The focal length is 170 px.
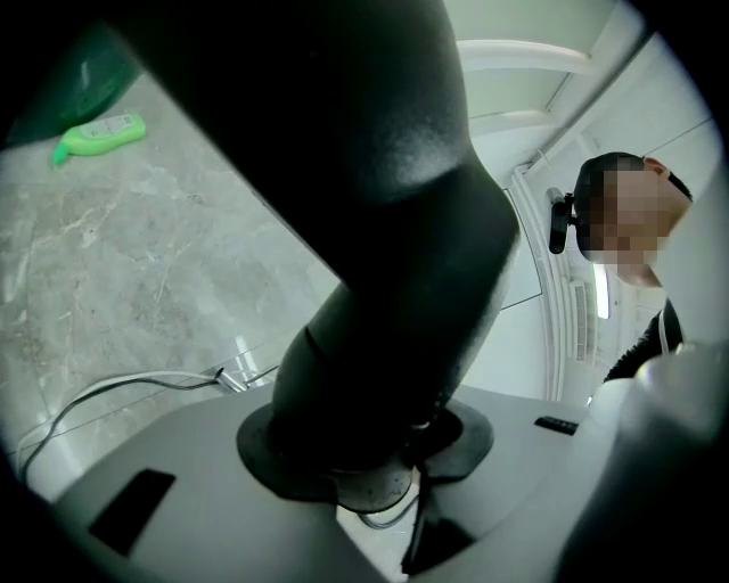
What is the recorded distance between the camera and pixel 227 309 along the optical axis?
0.370 m

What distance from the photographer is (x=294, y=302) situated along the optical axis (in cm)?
62.1

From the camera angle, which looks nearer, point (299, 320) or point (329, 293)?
point (299, 320)

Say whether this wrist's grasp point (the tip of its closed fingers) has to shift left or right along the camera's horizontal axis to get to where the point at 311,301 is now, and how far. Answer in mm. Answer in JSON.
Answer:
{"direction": "left", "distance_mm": 229}

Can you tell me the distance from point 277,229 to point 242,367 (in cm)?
52.8

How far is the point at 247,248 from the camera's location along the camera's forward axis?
0.482 metres

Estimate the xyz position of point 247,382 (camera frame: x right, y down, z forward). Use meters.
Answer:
(-0.289, 0.238, 0.353)

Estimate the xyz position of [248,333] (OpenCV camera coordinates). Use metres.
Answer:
(-0.308, 0.124, 0.409)

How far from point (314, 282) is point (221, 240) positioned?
0.447 meters

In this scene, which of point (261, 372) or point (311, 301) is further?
point (311, 301)

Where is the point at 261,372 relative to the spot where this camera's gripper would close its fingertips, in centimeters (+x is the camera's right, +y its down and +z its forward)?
(-28.2, 17.8, 28.9)

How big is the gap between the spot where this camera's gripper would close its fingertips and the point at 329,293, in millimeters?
805

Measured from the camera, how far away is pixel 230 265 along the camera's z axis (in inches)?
16.18

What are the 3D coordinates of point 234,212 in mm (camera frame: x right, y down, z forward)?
(-416, -244, 455)

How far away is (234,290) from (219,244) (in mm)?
139

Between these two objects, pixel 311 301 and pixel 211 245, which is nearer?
pixel 211 245

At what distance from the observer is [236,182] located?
47.8 centimetres

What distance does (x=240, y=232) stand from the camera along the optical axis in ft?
1.536

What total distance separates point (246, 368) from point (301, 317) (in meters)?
0.288

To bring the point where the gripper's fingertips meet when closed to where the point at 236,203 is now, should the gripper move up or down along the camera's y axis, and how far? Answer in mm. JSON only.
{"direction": "up", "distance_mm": 337}

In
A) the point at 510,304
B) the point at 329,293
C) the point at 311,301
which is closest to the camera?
the point at 311,301

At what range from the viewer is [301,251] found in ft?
2.510

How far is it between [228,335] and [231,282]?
0.466 feet

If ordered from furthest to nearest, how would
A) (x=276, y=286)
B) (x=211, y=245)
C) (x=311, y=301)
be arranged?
(x=311, y=301)
(x=276, y=286)
(x=211, y=245)

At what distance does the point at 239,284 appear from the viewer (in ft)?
1.395

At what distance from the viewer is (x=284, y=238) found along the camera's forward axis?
67.1 centimetres

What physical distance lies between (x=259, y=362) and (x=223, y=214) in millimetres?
449
